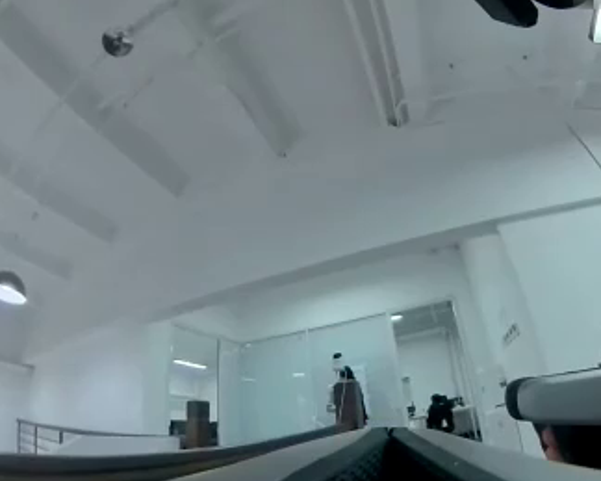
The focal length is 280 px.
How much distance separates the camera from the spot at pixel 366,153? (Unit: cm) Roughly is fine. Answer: 277 cm.
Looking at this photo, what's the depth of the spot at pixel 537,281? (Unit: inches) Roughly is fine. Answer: 59 in.
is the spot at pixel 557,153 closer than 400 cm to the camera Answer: Yes.
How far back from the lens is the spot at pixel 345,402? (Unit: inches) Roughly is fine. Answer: 69 in.
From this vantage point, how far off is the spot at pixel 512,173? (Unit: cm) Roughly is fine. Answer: 194 cm.
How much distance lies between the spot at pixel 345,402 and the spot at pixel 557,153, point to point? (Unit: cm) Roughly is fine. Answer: 282 cm.
